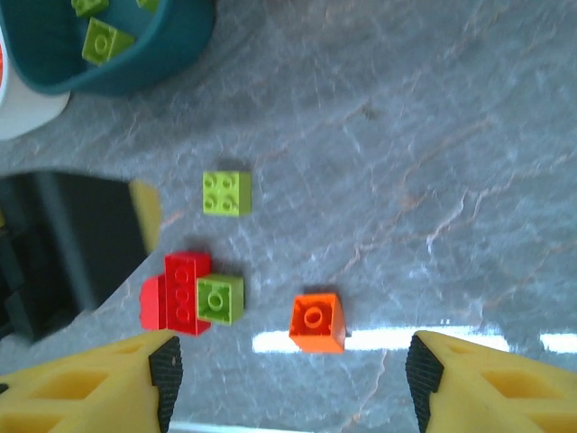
Input: If the orange brick at [317, 324] and the single-stud green brick at [219, 292] were packed into a tray keeping their left-to-right order from the photo, which end would the single-stud green brick at [219, 292] go in, right or left?
Output: Left.
Input: If the orange brick at [317, 324] were nudged slightly to the left from the camera's view, would the orange brick at [317, 324] and the single-stud green brick at [219, 292] end up closer together or further apart?
Output: Closer together.
